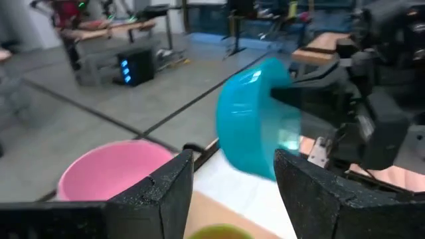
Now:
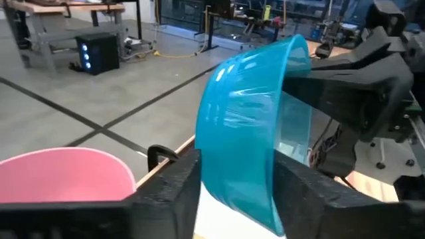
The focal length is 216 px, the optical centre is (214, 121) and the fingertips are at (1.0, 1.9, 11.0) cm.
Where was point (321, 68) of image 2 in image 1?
[300, 81]
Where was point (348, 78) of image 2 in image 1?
[313, 85]
